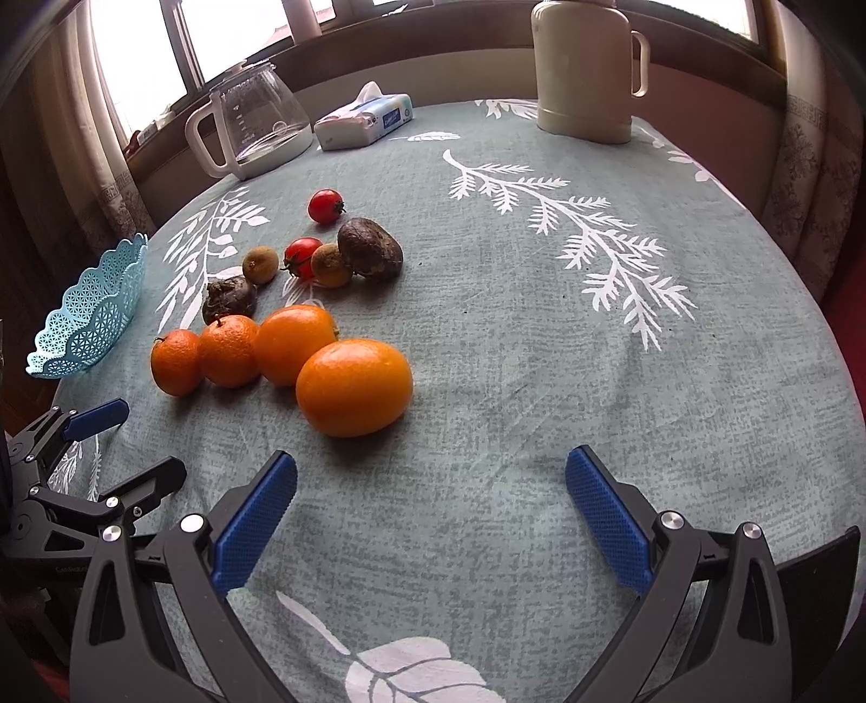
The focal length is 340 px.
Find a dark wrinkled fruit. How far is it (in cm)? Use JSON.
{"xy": [371, 252], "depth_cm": 16.5}
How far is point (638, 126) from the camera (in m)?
0.320
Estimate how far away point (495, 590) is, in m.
0.084
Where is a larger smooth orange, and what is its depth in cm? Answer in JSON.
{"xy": [353, 389], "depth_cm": 11.1}
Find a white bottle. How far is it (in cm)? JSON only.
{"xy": [594, 101], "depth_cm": 25.4}
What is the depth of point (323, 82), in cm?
50.4
